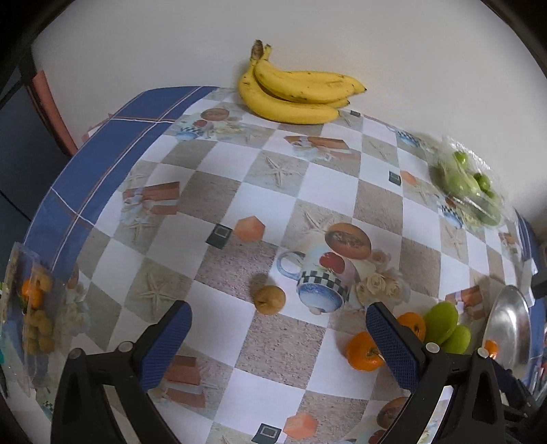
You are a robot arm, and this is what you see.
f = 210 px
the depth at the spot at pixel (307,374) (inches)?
The camera is 6 in from the spot at pixel (307,374).

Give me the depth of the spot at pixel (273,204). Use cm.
I'd say 23 cm.

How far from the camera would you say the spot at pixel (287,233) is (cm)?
Roughly 22 cm.

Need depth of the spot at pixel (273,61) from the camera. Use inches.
The depth is 12 in.

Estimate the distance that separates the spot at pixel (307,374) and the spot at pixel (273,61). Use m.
Around 0.49 m, point to point.

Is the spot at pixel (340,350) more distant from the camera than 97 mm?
yes

